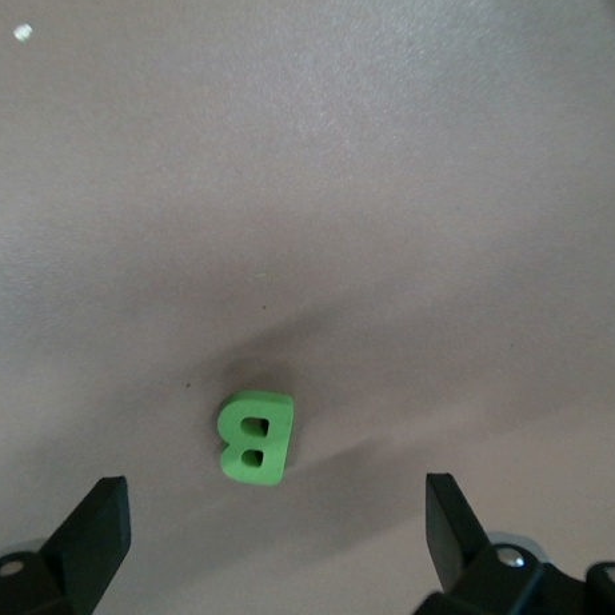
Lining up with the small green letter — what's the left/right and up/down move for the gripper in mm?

8 mm left and 16 mm up in the end effector's frame.

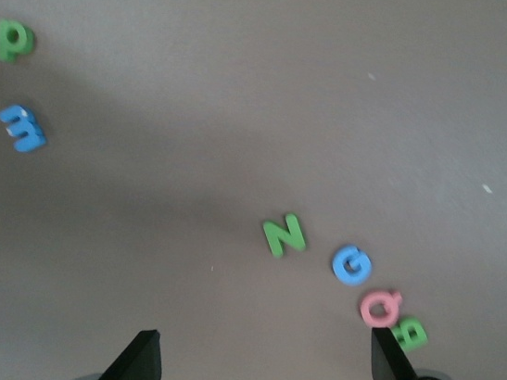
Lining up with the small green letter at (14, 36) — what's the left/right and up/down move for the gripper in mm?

220 mm left and 184 mm up in the end effector's frame.

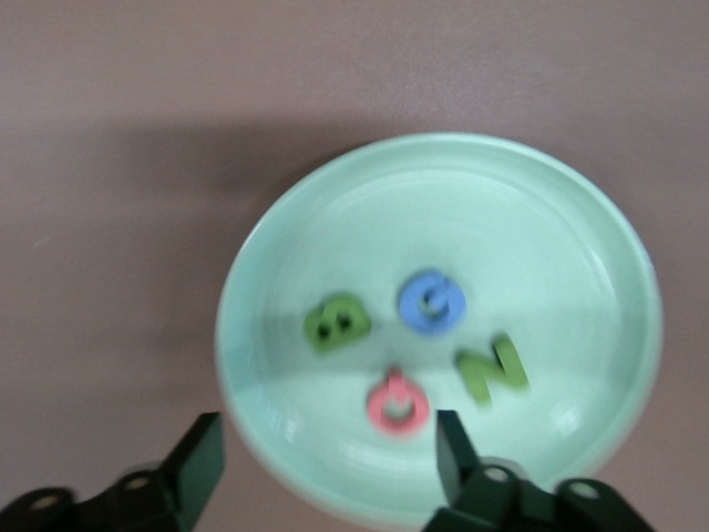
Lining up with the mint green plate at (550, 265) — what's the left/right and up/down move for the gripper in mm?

101 mm right and 56 mm up in the end effector's frame.

